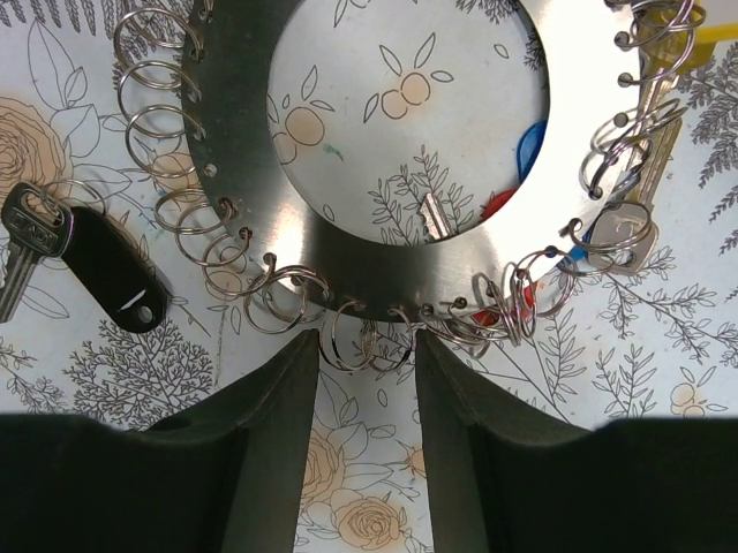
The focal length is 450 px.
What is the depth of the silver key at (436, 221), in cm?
14.7
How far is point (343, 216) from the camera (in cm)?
15.2
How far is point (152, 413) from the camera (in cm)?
17.2
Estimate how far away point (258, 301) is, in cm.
16.0
